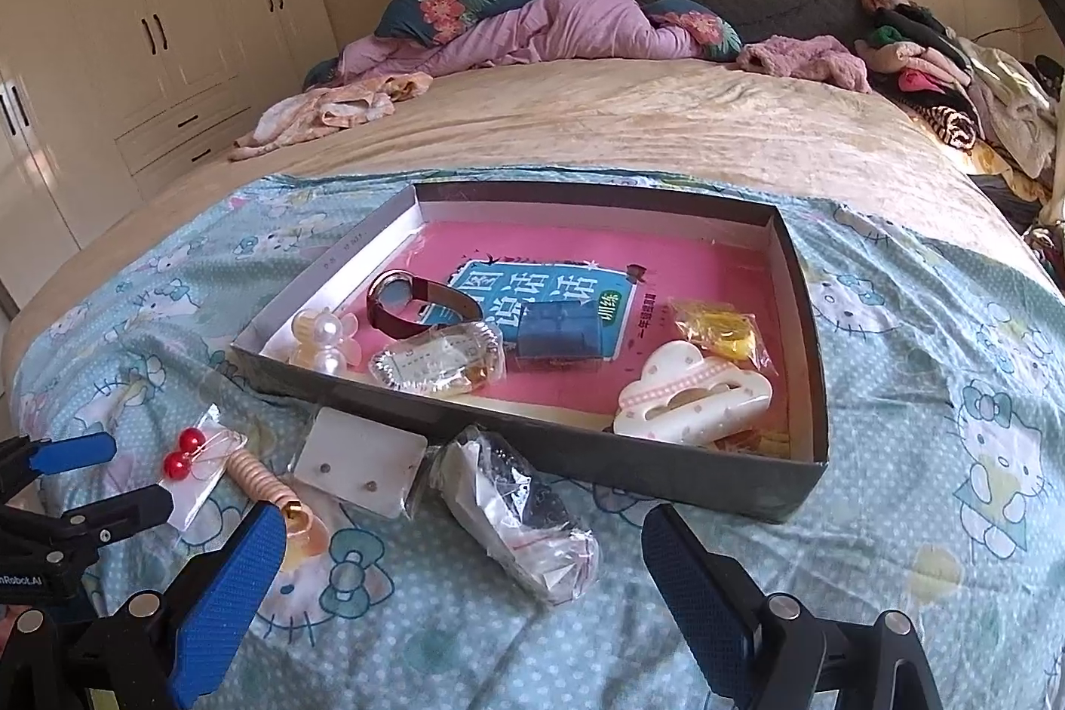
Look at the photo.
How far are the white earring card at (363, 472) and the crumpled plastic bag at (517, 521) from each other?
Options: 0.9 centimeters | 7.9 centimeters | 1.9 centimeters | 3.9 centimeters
7.9 centimeters
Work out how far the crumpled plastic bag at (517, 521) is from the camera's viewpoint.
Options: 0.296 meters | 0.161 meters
0.161 meters
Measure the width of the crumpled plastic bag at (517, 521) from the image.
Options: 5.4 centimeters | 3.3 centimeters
3.3 centimeters
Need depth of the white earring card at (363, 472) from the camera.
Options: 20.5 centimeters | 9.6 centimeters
20.5 centimeters
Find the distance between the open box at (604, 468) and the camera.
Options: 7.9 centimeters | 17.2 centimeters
17.2 centimeters
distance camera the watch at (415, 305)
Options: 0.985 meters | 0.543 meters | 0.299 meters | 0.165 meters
0.299 meters
